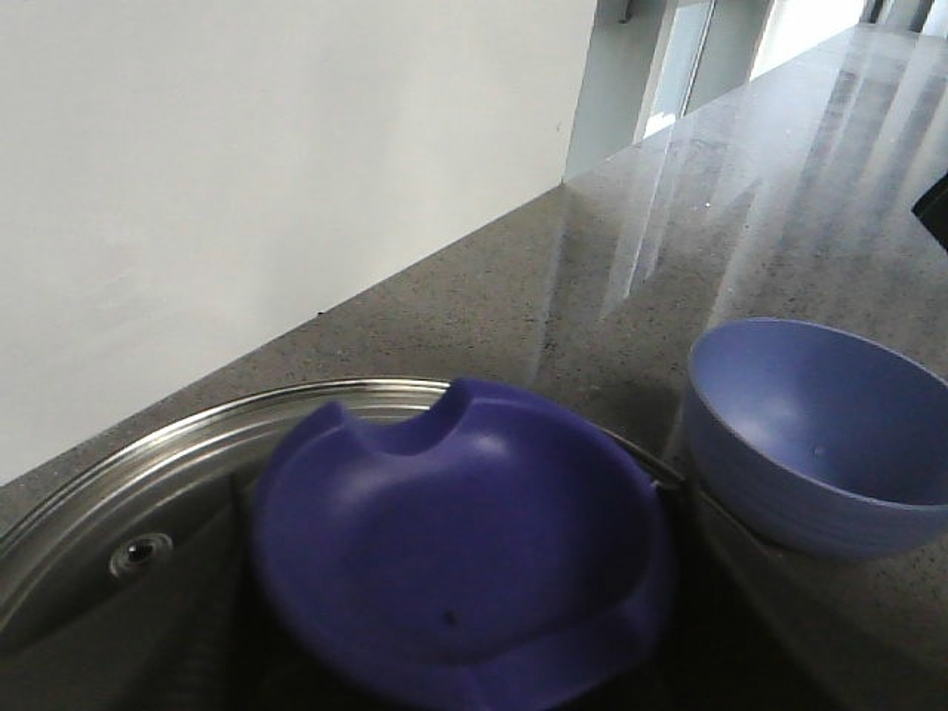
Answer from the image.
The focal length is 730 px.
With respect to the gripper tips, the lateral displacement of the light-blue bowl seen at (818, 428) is 19.6cm right.
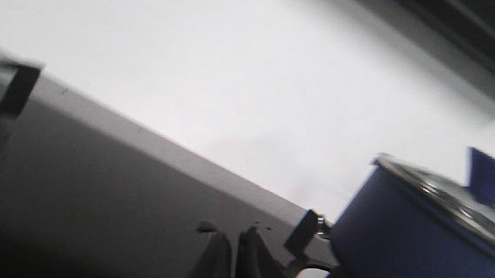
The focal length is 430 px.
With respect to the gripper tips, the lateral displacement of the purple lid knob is 19.8cm right.
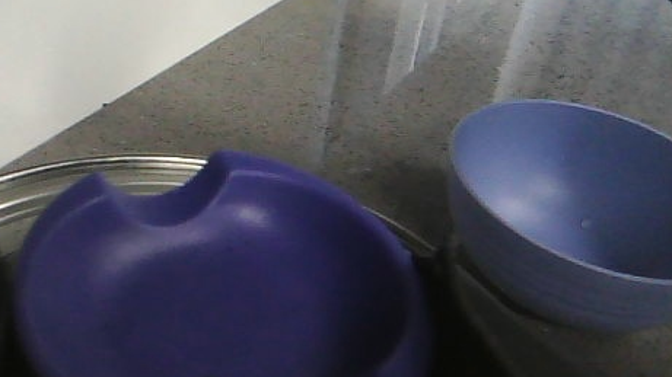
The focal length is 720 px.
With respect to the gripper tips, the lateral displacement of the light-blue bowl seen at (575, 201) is 20.3cm right.
